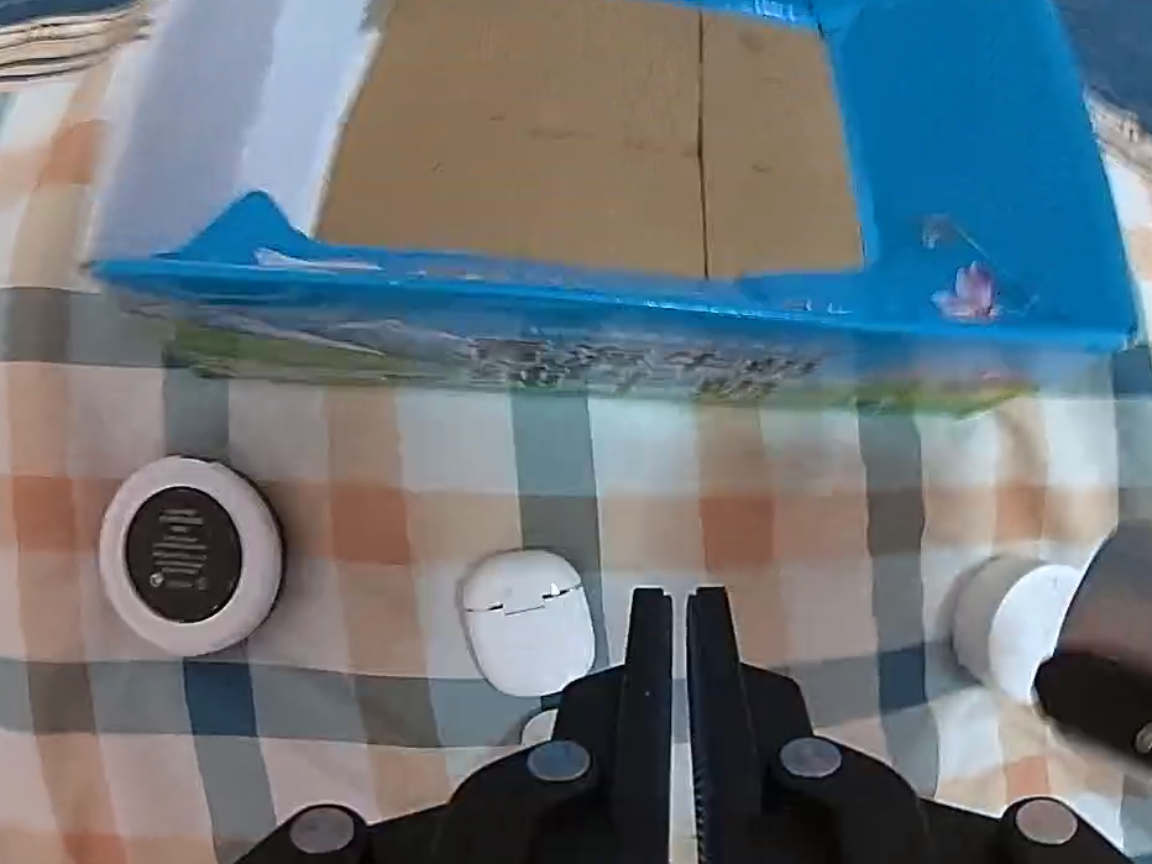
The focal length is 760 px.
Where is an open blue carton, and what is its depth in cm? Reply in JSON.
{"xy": [603, 139], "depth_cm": 31.5}
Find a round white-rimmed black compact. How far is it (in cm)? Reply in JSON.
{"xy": [192, 554], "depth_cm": 22.4}
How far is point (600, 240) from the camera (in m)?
0.302
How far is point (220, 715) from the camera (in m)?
0.227
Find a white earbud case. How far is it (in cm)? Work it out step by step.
Position in the image: (529, 621)
Edges: (466, 641), (587, 605)
Span in pixels = √((587 − 466)² + (641 − 605)²) = 126 px
Physical span ≈ 4.6 cm
Distance = focal length × physical span / span in pixels = 760 × 4.6 / 126 = 27.7 cm
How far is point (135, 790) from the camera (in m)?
0.207
